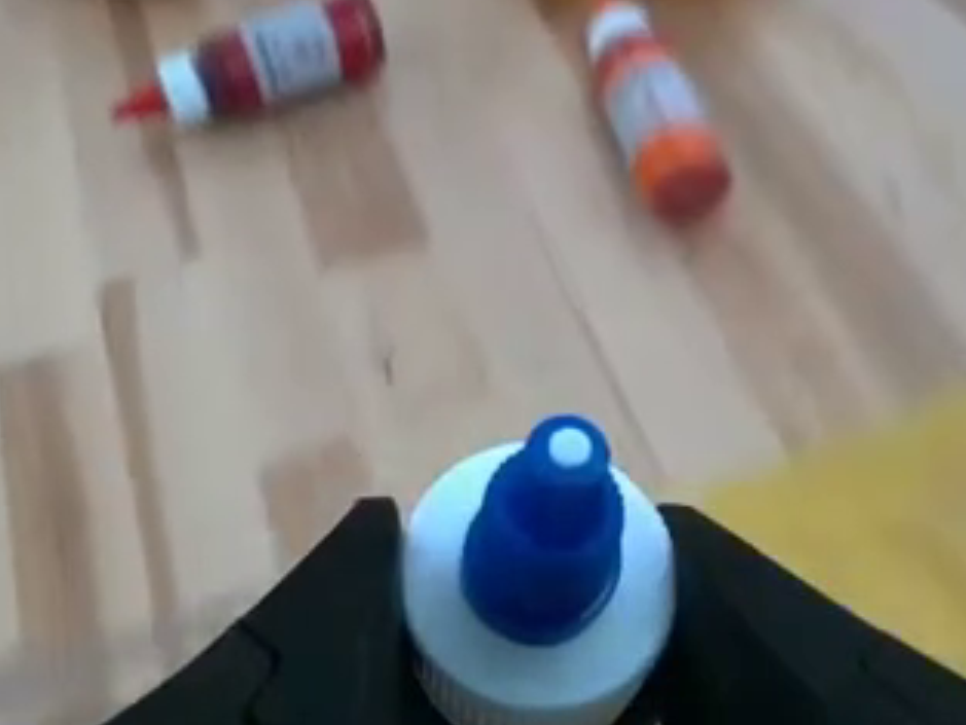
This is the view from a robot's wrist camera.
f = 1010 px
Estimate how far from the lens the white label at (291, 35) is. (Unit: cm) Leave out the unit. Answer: 42.3
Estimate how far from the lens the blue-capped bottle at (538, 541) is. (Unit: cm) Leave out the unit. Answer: 8.0
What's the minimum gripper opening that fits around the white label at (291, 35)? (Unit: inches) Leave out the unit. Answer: 1.4
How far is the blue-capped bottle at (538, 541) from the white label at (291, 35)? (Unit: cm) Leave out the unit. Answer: 38.4
